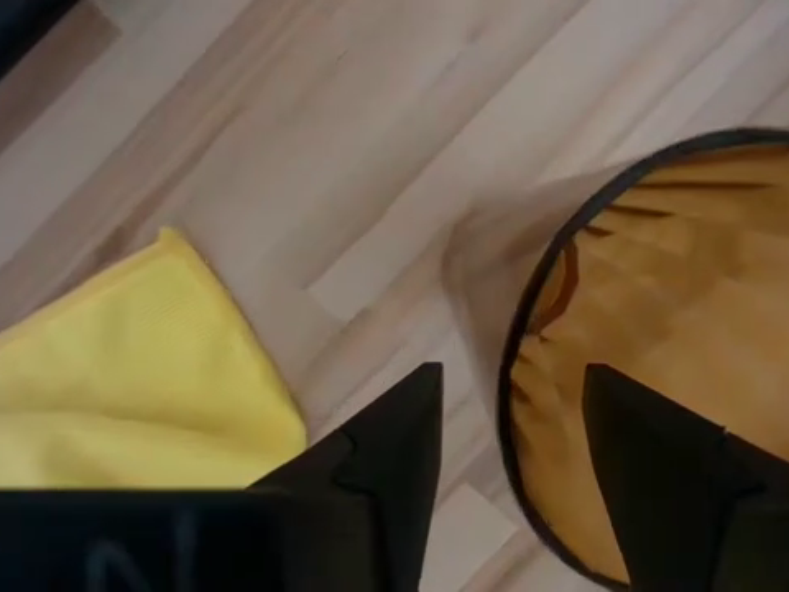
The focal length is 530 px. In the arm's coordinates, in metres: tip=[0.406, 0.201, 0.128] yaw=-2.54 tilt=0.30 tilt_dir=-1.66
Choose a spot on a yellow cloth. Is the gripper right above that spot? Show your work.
Yellow cloth: at (124, 393)
Where the gripper would land: (437, 308)
Gap right in the image ≈ -0.132 m
Gap up in the image ≈ -0.030 m
Image right, in the arm's axes = (cos(yaw), sin(yaw)) = (cos(-2.54), sin(-2.54)) = (-0.824, -0.566)
Image up, in the arm's axes = (-sin(yaw), cos(yaw)) = (0.566, -0.824)
Move = gap right × image right + gap up × image up = -0.132 × (-0.824, -0.566) + (-0.030) × (0.566, -0.824) = (0.092, 0.099) m
Target = tip + move = (0.406, 0.201) + (0.092, 0.099) = (0.498, 0.300) m
Length of the move = √(0.092² + 0.099²) = 0.135 m
Lined up (within 0.02 m)? 0.135 ≥ 0.02, so no
